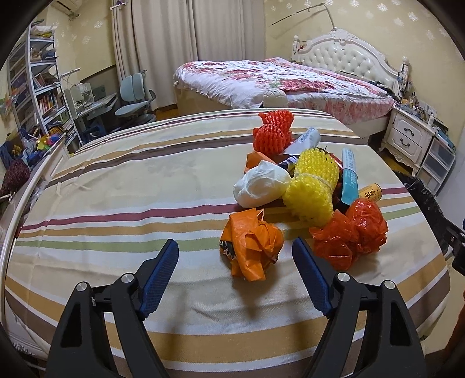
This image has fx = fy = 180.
Prompt: If the image were flipped top-to-bottom, would the white wad lie to the right or left of the blue tube?
Response: left

Prompt: Would it be false to say the blue tube is to the left of the white wad from the camera's view?
Response: yes

